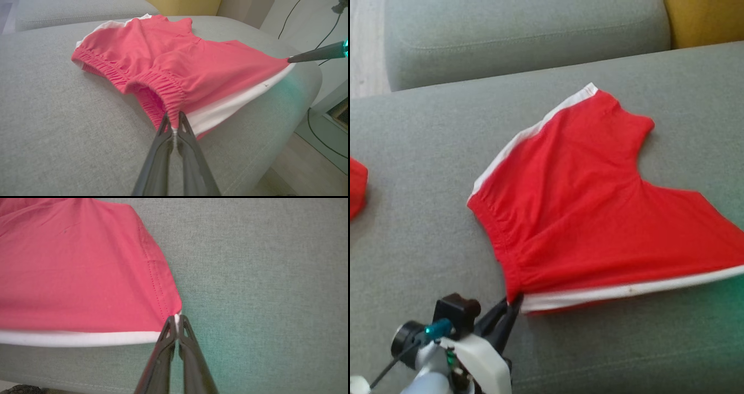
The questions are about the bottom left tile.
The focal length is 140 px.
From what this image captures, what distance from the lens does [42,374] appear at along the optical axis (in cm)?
18.2

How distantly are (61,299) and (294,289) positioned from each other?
0.285 meters

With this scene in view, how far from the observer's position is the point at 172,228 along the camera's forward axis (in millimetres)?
189

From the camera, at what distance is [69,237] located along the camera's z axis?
17.5 centimetres

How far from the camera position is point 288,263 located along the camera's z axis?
0.172m

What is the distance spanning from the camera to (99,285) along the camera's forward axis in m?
0.167

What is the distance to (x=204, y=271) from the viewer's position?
180 mm

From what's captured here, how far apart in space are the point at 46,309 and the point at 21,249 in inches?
3.78

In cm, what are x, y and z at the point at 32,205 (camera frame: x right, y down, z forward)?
(-19.8, -12.6, 18.2)

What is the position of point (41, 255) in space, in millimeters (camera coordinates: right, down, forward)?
(-173, -53, 177)

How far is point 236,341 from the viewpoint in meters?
0.165

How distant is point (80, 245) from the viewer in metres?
0.172

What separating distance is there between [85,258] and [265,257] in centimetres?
22.4

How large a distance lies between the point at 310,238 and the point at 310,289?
6.8 cm

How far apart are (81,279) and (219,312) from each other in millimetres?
174

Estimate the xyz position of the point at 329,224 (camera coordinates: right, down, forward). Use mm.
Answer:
(207, -95, 172)

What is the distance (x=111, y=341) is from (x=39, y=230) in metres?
0.182

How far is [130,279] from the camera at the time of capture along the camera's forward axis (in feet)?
0.527
